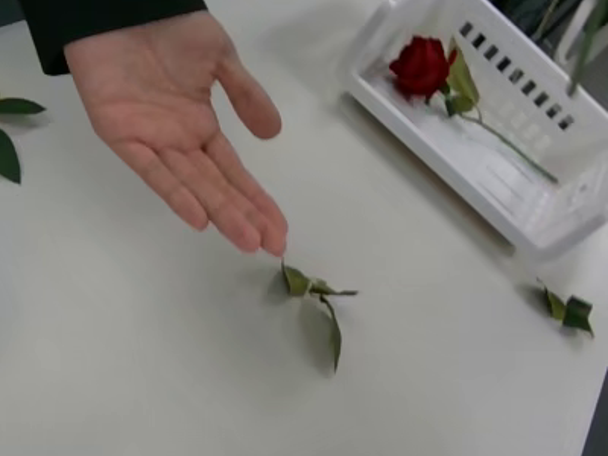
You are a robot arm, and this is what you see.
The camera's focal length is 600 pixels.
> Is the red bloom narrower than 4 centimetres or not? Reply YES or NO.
NO.
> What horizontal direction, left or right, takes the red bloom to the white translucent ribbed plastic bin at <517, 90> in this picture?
Right.
